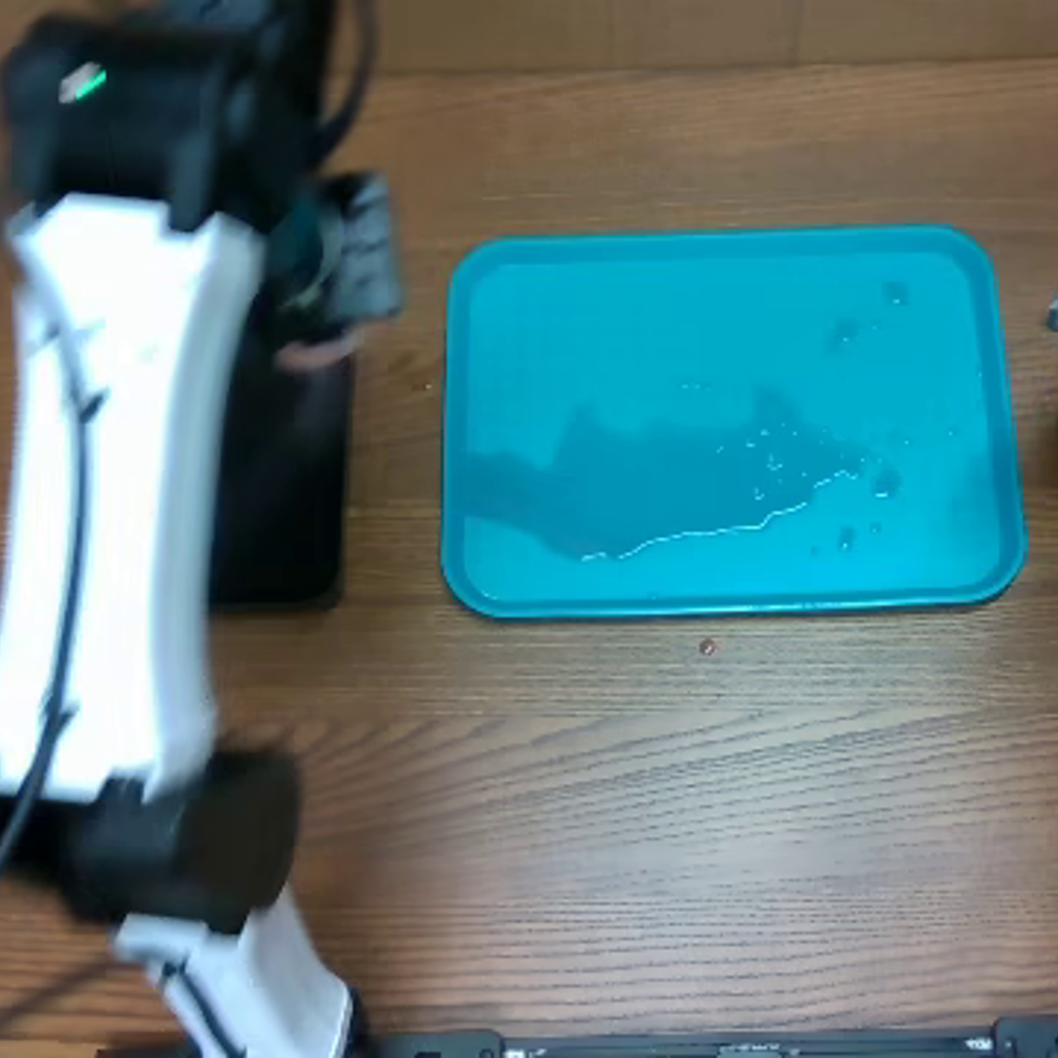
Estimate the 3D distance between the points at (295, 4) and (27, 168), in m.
0.138
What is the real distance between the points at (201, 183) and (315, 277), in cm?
14.5
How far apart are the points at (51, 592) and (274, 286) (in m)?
0.181
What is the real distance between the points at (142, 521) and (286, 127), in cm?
14.4
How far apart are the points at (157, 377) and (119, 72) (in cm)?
9.4
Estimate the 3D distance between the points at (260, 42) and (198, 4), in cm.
2.8
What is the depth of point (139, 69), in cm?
41.3
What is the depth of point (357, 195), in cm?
60.3
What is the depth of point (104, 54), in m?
0.415
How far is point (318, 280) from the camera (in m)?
0.570
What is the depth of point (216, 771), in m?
0.447
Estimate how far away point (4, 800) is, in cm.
46.0
